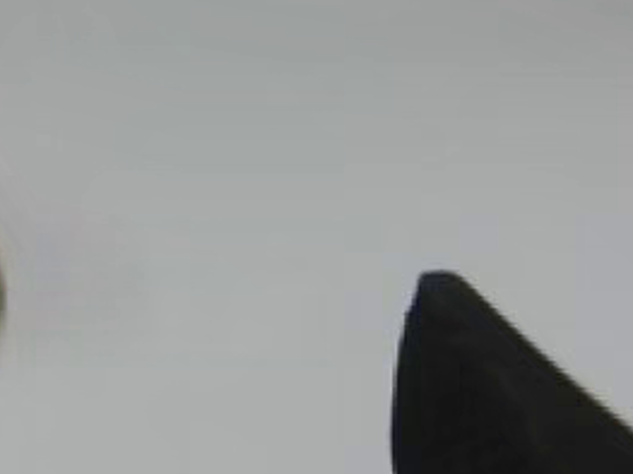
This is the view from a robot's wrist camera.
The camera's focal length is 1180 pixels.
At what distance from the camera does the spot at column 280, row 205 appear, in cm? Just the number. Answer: 38.4
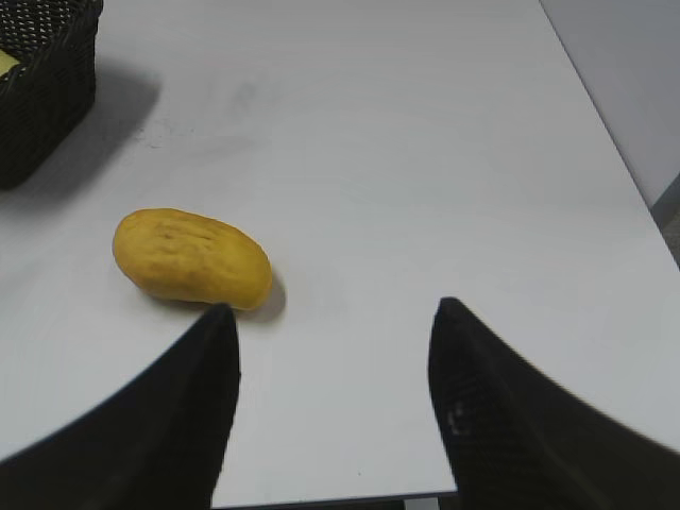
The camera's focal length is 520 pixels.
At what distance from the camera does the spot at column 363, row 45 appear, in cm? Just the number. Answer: 54.2
